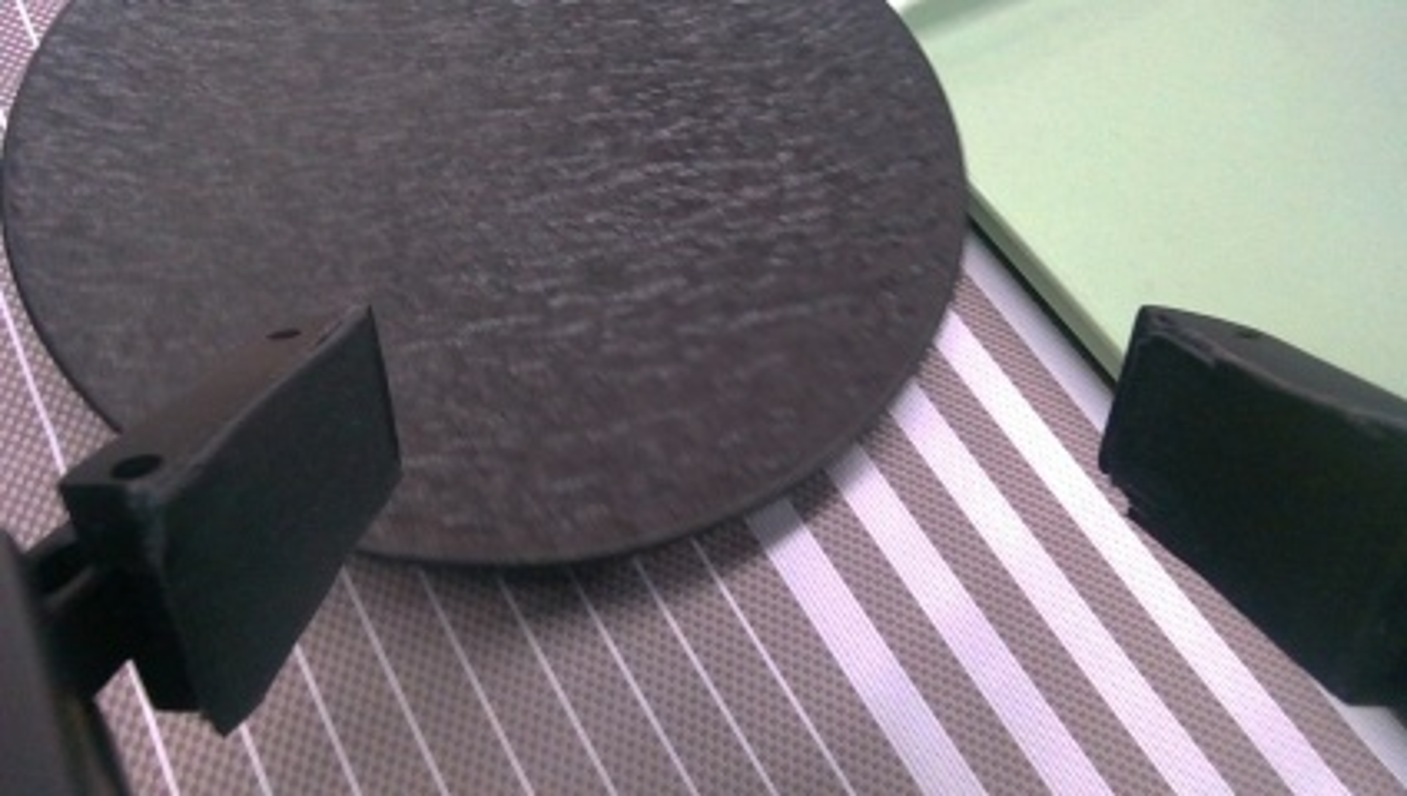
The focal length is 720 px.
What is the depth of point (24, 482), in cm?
13.7
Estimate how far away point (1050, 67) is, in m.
0.23
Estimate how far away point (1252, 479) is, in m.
0.07
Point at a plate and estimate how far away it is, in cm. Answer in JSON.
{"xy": [499, 250], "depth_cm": 16.8}
